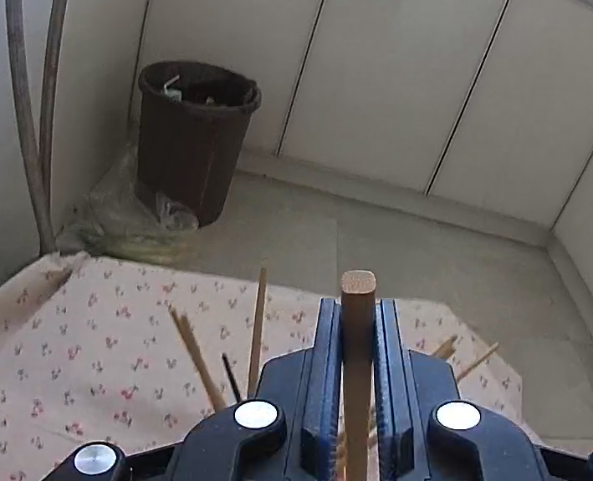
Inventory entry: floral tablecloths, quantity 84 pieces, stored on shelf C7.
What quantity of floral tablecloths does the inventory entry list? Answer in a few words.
84 pieces
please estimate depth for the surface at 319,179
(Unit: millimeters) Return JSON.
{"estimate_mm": 1330}
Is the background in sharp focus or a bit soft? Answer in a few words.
A bit soft.
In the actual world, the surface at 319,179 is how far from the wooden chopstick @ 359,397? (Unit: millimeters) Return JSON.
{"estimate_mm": 1224}
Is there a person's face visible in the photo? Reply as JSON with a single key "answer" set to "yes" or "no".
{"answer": "no"}
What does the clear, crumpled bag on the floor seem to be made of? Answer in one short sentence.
It seems to be made of thin, clear plastic.
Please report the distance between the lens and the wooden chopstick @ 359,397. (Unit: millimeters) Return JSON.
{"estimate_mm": 123}
